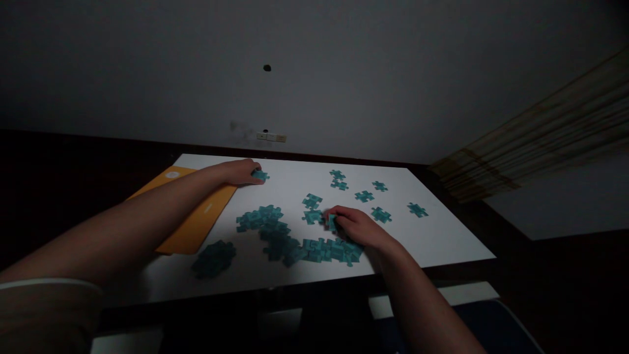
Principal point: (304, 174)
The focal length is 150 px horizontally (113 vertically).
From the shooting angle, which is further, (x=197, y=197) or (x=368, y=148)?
(x=368, y=148)

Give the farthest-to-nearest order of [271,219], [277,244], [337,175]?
1. [337,175]
2. [271,219]
3. [277,244]

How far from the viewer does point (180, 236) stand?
28.3 cm

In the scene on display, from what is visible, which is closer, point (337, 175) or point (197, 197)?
point (197, 197)

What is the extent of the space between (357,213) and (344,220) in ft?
0.12

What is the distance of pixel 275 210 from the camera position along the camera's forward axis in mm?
389

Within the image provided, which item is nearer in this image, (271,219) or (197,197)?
(197,197)

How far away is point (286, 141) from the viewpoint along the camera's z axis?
1.40 meters

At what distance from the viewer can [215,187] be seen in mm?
335

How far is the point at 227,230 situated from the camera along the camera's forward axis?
0.33 m

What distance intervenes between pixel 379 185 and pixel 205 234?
1.804 feet

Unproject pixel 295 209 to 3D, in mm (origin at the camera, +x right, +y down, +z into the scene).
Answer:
(-25, 123, 407)

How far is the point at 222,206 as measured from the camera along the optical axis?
360 mm

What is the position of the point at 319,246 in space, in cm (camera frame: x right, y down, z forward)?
(3.3, 21.2, 34.1)

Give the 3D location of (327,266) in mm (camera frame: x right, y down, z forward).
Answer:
(49, 252, 317)

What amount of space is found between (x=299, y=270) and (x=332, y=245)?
0.10 meters

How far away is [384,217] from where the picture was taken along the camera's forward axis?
44.2cm

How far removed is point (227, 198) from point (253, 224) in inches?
4.27

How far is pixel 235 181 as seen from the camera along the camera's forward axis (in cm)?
36.5

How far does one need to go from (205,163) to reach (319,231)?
1.404 feet

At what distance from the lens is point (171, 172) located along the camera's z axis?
14.20 inches

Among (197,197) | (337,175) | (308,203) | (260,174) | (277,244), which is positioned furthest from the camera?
(337,175)

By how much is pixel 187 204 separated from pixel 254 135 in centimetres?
117.9
